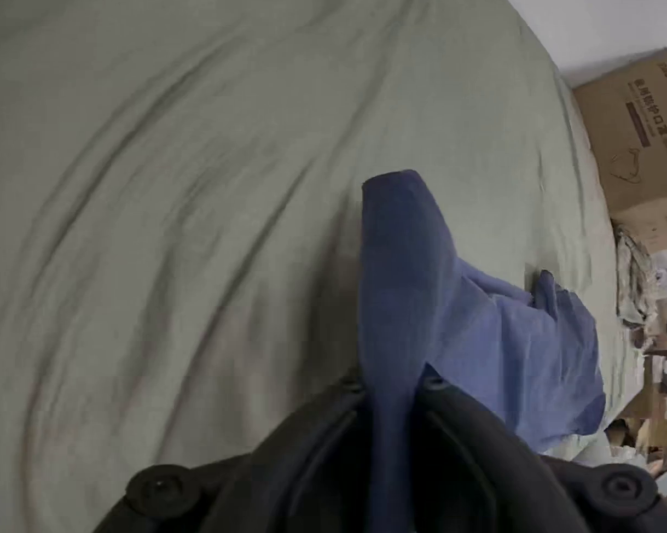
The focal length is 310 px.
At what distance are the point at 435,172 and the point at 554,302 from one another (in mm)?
189

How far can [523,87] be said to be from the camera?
16.47 inches

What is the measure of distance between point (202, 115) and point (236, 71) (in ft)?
0.120

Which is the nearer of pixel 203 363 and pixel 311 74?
pixel 203 363

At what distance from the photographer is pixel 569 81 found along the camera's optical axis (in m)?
0.828

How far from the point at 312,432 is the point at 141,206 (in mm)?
112

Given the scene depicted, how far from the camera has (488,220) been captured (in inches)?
10.06

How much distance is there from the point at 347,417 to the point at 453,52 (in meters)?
0.385

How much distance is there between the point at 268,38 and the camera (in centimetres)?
16.0

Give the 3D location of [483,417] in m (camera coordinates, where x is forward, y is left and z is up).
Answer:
(0.068, -0.037, -0.040)

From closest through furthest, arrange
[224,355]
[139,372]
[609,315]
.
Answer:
[139,372] < [224,355] < [609,315]

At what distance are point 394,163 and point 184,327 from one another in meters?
0.163

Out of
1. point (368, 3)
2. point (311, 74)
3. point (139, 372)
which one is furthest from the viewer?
point (368, 3)

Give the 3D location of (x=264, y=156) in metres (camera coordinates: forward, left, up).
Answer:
(0.153, 0.037, 0.056)

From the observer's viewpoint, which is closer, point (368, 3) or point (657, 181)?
point (368, 3)

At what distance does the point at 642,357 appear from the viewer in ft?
2.377

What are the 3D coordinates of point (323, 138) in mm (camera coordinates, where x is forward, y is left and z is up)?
(174, 8, 75)

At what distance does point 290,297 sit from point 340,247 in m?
0.040

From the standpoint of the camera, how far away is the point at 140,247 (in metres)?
0.118

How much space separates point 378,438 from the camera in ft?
0.283

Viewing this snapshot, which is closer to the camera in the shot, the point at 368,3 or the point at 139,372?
the point at 139,372

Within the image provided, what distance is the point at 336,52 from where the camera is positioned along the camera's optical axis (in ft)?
0.619

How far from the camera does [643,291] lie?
59.8 centimetres
